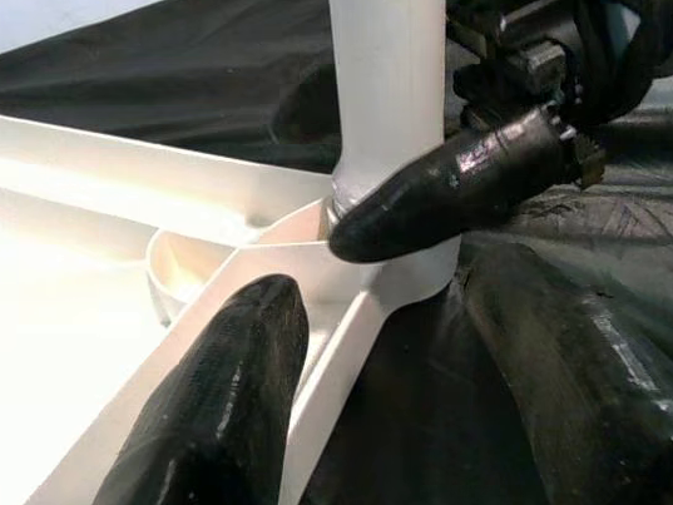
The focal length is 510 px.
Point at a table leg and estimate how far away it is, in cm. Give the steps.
Pixel: (382, 63)
Edge pixels: (336, 67), (444, 67)
Size in the image = 444 - 336 = 108 px
True size ≈ 3.4 cm
Distance = focal length · true size / size in the image = 510 · 3.4 / 108 = 16.1 cm
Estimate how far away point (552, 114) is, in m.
0.15
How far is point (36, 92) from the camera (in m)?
0.39
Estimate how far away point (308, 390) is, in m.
0.14
